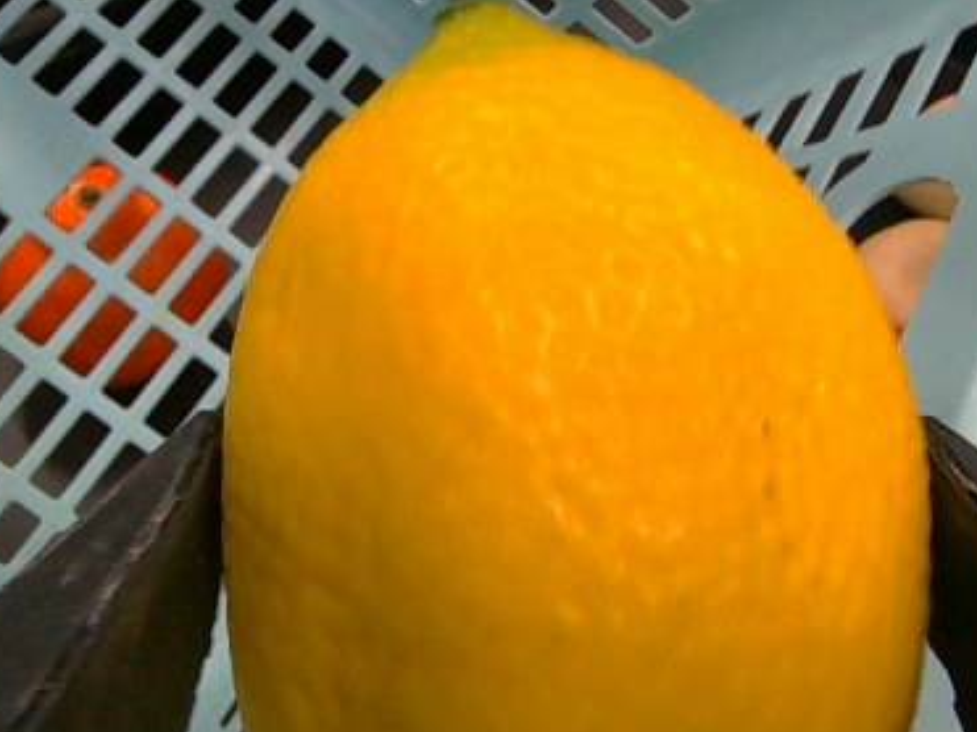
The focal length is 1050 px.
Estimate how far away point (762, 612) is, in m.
0.073
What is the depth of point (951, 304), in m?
0.156
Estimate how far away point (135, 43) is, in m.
0.310
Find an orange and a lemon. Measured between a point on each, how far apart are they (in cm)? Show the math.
Orange: pixel (101, 177), depth ≈ 30.4 cm
Lemon: pixel (580, 475), depth ≈ 7.2 cm
Difference in the image plane ≈ 11.8 cm
Depth difference = 30.4 - 7.2 = 23.2 cm
Distance = sqrt(difference in the image plane^2 + depth difference^2) = sqrt(11.8^2 + 23.2^2) = 26.0 cm
